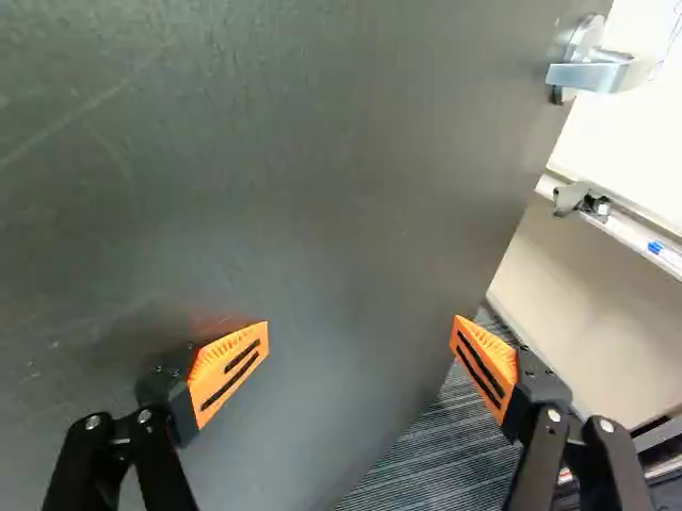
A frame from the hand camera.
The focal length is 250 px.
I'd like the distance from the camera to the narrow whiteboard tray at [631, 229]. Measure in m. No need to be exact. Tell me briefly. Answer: About 0.60 metres.
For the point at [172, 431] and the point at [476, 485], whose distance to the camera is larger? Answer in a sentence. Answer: The point at [476, 485], it's more distant.
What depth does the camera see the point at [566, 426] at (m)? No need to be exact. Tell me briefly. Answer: About 0.10 metres from the camera.
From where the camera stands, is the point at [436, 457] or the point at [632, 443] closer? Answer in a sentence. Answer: The point at [632, 443] is closer to the camera.
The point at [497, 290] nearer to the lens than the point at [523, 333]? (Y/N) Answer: N
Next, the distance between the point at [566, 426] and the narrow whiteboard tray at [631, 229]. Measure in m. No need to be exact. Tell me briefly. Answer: approx 0.79 metres
